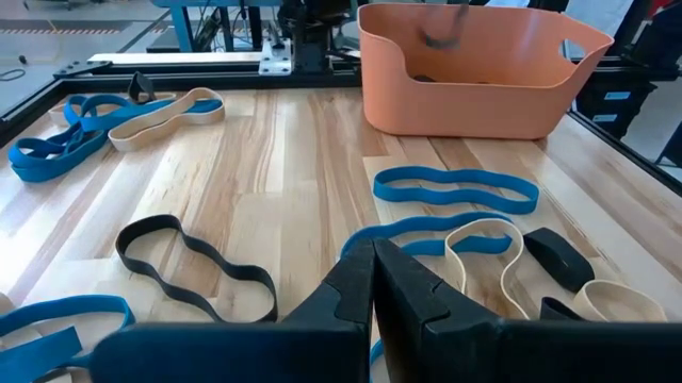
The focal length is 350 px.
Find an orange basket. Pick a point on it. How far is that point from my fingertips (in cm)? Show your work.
Where the fingertips would meet: pixel (375, 254), depth ≈ 11.0 cm
Orange basket: pixel (503, 90), depth ≈ 38.0 cm
Forward = object depth − fingertip depth = 38.0 − 11.0 = 27.0 cm
Right of the fingertips ≈ 16.7 cm
Down from the fingertips ≈ -13.4 cm
Distance = √(forward² + right² + down²) = √(27.0² + 16.7² + (-13.4)²) = 34.5 cm
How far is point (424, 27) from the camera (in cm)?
50.1
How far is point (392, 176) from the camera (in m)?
0.354
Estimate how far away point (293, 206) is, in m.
0.324
